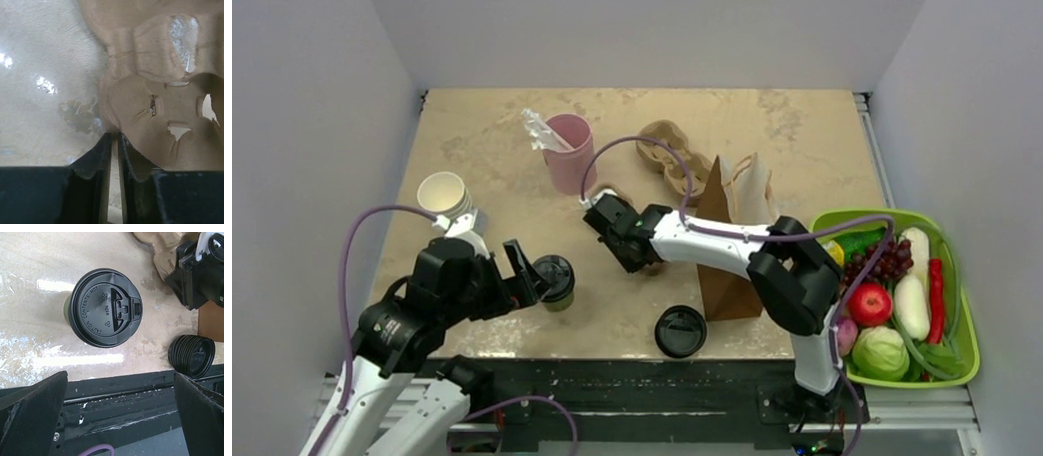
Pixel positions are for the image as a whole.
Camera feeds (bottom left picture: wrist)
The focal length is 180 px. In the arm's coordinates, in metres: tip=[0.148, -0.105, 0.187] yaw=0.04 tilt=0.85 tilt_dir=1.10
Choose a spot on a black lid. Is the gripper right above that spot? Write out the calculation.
Black lid: pixel (104, 306)
Going straight down, the gripper lands at: (71, 347)
Error right in the image ≈ 0.013 m
Error up in the image ≈ 0.060 m
Image right, in the arm's axes = (cos(yaw), sin(yaw)) = (cos(0.04), sin(0.04)) = (0.999, 0.040)
Image up, in the arm's axes = (-sin(yaw), cos(yaw)) = (-0.040, 0.999)
Move = error right * image right + error up * image up = 0.013 * (0.999, 0.040) + 0.060 * (-0.040, 0.999) = (0.011, 0.060) m
Target = tip + move = (0.148, -0.105) + (0.011, 0.060) = (0.159, -0.045) m
Length of the move = sqrt(0.011^2 + 0.060^2) = 0.061 m
Lined up (within 0.02 m)? 0.061 >= 0.02, so no
